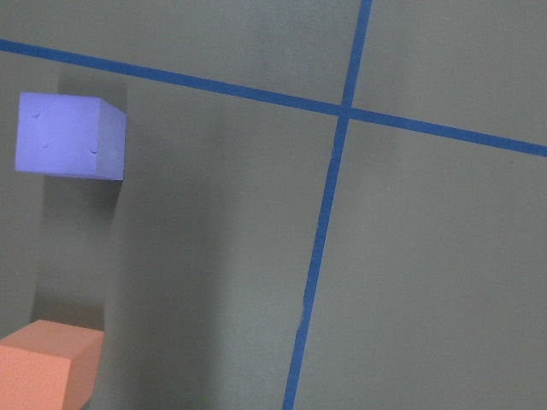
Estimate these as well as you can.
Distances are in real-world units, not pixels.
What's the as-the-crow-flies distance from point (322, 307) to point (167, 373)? 15.5 centimetres
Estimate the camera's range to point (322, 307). 36.7 centimetres
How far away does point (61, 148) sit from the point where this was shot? 29.9 centimetres
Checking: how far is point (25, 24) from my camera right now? 35.7 centimetres
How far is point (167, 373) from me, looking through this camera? 36.3 centimetres
